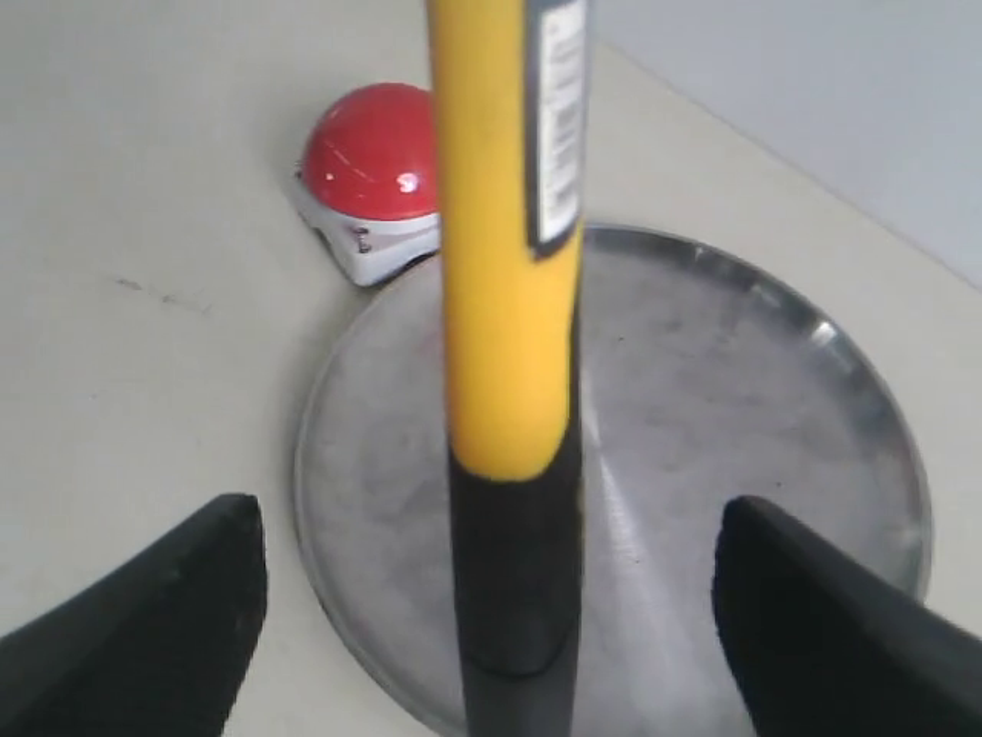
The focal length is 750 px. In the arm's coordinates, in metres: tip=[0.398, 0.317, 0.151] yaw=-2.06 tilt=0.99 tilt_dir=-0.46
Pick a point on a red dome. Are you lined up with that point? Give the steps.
Red dome: at (376, 151)
Spot straight below the gripper: below the image
Error right in the image ≈ -0.059 m
Error up in the image ≈ 0.256 m
Image right, in the arm's axes = (cos(yaw), sin(yaw)) = (cos(-2.06), sin(-2.06)) = (-0.470, -0.883)
Image up, in the arm's axes = (-sin(yaw), cos(yaw)) = (0.883, -0.470)
Move = error right · image right + error up · image up = -0.059 · (-0.470, -0.883) + 0.256 · (0.883, -0.470) = (0.254, -0.068) m
Goal = tip + move = (0.398, 0.317) + (0.254, -0.068) = (0.652, 0.249) m
Distance to move = √(0.254² + (-0.068)²) = 0.263 m
Lined up (within 0.02 m)? 0.263 ≥ 0.02, so no
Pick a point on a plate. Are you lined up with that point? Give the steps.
Plate: at (737, 416)
Spot straight below the gripper: below the image
Error right in the image ≈ 0.117 m
Error up in the image ≈ 0.143 m
Image right, in the arm's axes = (cos(yaw), sin(yaw)) = (cos(-2.06), sin(-2.06)) = (-0.470, -0.883)
Image up, in the arm's axes = (-sin(yaw), cos(yaw)) = (0.883, -0.470)
Move = error right · image right + error up · image up = 0.117 · (-0.470, -0.883) + 0.143 · (0.883, -0.470) = (0.071, -0.171) m
Goal = tip + move = (0.398, 0.317) + (0.071, -0.171) = (0.469, 0.146) m
Distance to move = √(0.071² + (-0.171)²) = 0.185 m
Lined up (within 0.02 m)? 0.185 ≥ 0.02, so no
